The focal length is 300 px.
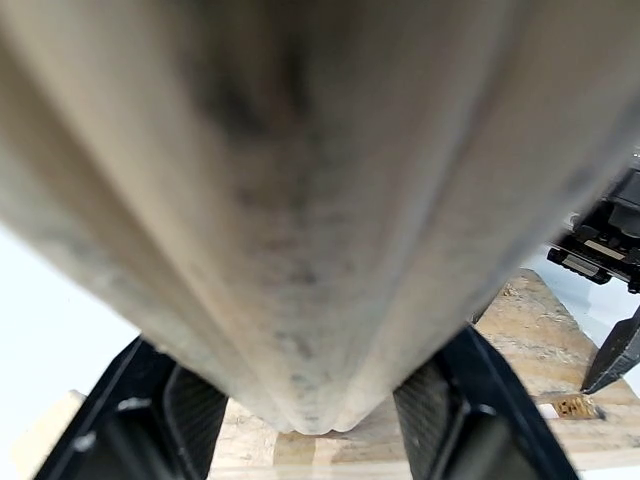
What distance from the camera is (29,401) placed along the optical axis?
162 millimetres

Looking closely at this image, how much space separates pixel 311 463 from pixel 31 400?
0.545 feet

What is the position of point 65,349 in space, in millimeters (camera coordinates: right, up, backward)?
(-158, -58, -187)

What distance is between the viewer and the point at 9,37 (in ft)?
0.099

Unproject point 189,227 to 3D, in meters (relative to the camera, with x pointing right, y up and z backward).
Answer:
(-0.017, 0.004, -0.039)

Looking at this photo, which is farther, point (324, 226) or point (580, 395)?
point (580, 395)

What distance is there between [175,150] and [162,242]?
15 mm

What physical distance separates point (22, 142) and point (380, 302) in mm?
50

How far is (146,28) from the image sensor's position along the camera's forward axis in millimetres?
28

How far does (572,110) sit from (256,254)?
0.131 ft

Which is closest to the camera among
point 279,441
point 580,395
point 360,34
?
point 360,34

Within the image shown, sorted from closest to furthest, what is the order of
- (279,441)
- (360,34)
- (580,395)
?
(360,34), (279,441), (580,395)

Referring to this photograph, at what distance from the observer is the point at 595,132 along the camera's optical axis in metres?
0.033

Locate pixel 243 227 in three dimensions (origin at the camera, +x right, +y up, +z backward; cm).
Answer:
(-1.0, 0.4, -3.8)

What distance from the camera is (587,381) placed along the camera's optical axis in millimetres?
175

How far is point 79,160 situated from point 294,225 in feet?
0.084

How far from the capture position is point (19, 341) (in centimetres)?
18.7

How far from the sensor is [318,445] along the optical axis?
104 mm

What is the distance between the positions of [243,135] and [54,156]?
2.2cm

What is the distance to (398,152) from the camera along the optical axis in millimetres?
33

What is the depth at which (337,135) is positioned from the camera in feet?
0.103
